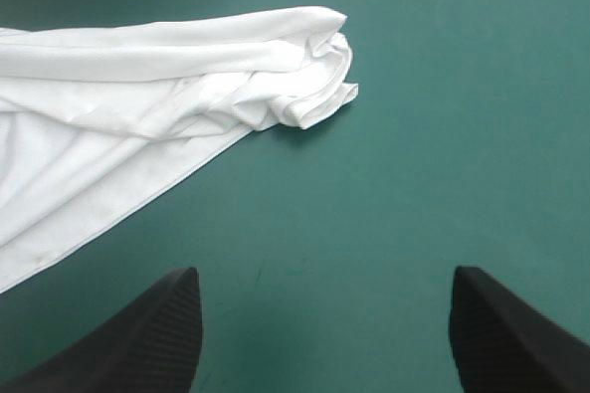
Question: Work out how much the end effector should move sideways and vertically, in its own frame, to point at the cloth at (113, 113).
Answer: You'd move 17.1 centimetres left and 2.6 centimetres down.

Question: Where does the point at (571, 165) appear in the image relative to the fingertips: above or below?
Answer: In the image, the point at (571, 165) is above the fingertips.

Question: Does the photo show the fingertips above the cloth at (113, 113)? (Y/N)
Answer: N.

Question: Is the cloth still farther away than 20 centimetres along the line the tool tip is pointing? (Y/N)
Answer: Y

